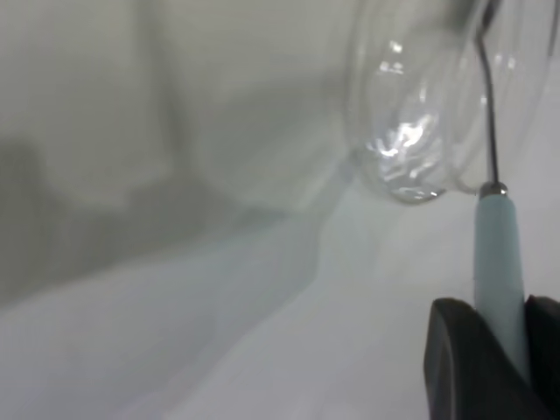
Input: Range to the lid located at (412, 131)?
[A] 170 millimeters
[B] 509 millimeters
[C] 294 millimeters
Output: A
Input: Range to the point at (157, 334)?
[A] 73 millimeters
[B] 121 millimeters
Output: B
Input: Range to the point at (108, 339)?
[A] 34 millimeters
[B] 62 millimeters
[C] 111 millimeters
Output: C
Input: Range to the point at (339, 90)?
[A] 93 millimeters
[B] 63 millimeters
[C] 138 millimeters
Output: C
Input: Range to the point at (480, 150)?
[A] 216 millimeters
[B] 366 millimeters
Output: A
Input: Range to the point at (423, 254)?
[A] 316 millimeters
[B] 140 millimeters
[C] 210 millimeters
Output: C
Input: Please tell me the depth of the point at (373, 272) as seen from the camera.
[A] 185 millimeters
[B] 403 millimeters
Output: A
